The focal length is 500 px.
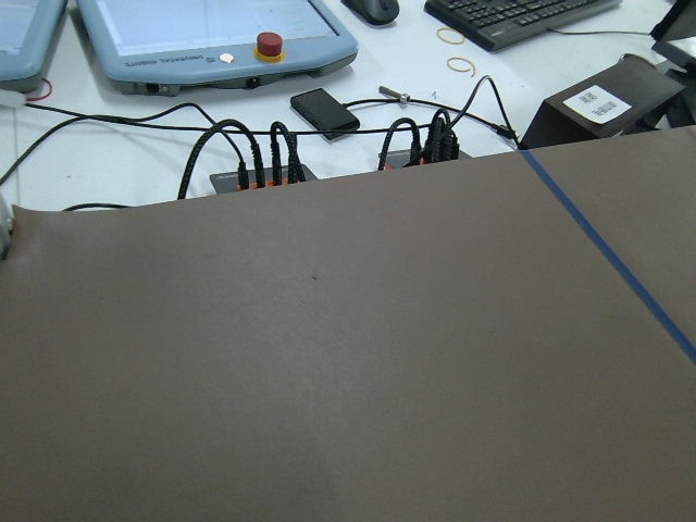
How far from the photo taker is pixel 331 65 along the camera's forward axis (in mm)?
614

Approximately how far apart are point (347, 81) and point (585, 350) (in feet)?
1.49

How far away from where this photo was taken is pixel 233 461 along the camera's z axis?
22.9 cm

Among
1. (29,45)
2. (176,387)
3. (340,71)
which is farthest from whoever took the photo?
(340,71)

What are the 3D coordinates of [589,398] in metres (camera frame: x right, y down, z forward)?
(0.137, 0.079, 0.286)

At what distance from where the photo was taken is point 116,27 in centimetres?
55.7

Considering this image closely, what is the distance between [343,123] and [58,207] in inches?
11.56

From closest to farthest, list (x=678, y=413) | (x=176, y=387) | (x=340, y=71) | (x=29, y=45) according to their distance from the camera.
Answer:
(x=176, y=387)
(x=678, y=413)
(x=29, y=45)
(x=340, y=71)

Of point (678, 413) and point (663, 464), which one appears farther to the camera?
point (678, 413)

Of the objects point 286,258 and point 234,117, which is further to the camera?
point 234,117

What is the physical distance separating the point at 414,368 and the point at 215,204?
0.16 meters

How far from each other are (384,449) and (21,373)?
0.577 ft

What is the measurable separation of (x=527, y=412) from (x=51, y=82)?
552 mm

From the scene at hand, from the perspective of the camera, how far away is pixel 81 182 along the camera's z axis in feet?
1.48

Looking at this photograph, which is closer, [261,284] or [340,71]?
[261,284]

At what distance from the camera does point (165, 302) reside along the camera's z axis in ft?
0.90

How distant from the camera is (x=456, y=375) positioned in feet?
0.91

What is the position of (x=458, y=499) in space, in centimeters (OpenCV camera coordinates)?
(5.2, 11.4, 23.8)

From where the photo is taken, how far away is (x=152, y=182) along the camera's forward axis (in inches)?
18.31

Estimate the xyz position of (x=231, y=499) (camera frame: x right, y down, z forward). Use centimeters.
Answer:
(-5.2, 10.5, 21.9)

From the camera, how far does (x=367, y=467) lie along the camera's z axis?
239mm

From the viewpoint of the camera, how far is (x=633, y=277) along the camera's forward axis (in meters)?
0.35

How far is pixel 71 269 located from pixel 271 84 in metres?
0.39
